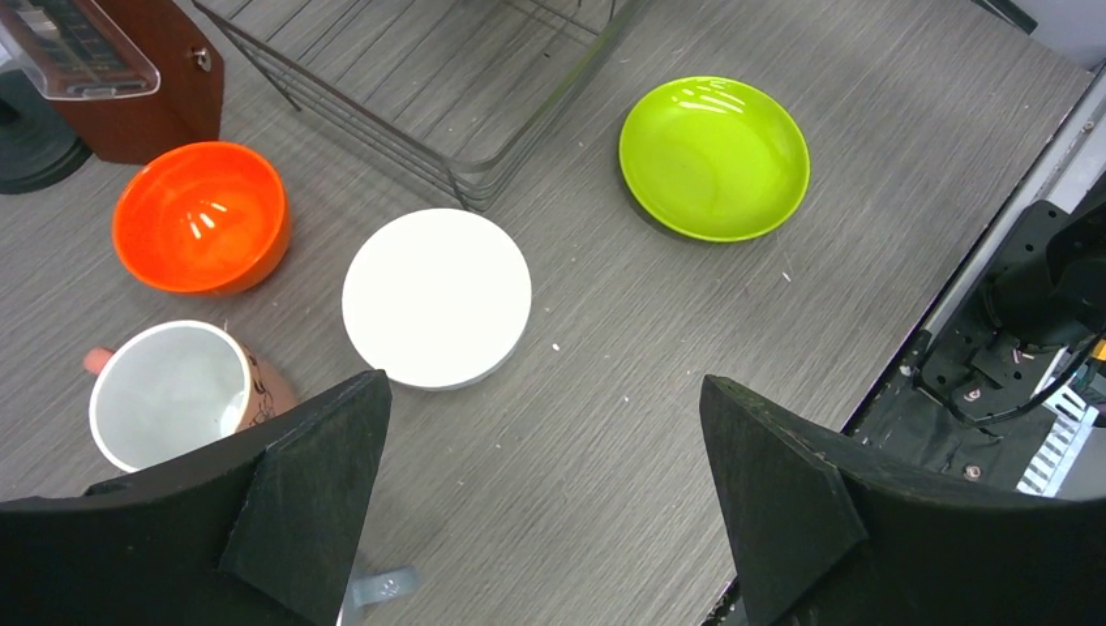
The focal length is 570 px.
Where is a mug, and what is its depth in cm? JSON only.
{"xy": [171, 390], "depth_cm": 33.2}
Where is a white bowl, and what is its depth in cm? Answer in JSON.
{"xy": [438, 298], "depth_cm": 35.9}
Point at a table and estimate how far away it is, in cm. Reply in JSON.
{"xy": [627, 390], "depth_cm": 40.2}
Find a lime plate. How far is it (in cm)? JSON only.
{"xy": [714, 157], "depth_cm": 46.2}
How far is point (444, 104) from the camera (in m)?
0.471
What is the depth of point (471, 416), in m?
0.393
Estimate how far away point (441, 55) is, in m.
0.486
